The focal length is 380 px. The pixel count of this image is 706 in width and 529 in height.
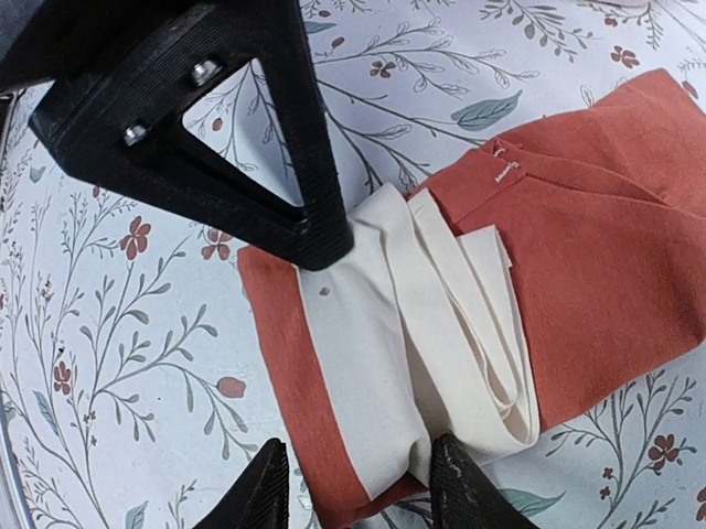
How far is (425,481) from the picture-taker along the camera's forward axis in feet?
0.294

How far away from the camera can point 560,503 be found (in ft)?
0.285

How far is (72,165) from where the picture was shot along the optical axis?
0.216ft

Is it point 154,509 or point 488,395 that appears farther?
point 154,509

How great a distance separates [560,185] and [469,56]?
8.2 cm

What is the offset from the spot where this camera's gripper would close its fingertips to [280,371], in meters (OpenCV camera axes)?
(-0.021, -0.024, 0.000)

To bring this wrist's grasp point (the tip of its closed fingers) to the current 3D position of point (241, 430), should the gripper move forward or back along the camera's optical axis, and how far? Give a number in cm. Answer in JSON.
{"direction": "forward", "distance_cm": 2.0}

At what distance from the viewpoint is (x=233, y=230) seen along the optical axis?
0.095m

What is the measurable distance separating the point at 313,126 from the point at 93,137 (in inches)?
1.95

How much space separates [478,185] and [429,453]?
7.8cm

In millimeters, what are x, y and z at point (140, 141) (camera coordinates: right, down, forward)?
(-48, -27, 72)

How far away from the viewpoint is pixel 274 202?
0.342 ft

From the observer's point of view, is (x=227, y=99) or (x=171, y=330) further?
(x=227, y=99)

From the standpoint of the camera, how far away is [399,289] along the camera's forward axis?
10.2 cm

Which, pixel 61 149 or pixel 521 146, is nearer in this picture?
pixel 61 149

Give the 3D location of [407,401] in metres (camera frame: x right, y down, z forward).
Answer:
(0.012, 0.033, 0.084)

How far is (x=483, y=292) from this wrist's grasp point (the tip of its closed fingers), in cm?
5.5

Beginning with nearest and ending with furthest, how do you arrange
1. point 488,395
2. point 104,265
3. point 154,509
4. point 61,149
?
point 61,149 → point 488,395 → point 154,509 → point 104,265

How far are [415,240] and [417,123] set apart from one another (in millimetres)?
59

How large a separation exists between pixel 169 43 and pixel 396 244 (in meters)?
0.077

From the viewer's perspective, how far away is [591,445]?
0.298ft

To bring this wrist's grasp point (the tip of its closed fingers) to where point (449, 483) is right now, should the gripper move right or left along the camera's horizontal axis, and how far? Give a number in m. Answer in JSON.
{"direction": "right", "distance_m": 0.020}

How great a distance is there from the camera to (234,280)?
0.131 meters

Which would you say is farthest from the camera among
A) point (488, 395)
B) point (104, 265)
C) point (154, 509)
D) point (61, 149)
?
point (104, 265)

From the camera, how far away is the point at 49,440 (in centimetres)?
12.4

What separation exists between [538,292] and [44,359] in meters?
0.214

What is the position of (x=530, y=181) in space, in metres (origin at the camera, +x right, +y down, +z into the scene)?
(0.055, -0.025, 0.107)
